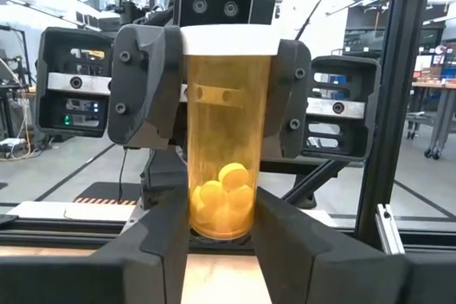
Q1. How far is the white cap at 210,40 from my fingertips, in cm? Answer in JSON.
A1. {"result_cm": 6.1}

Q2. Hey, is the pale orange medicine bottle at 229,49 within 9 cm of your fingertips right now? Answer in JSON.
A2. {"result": true}

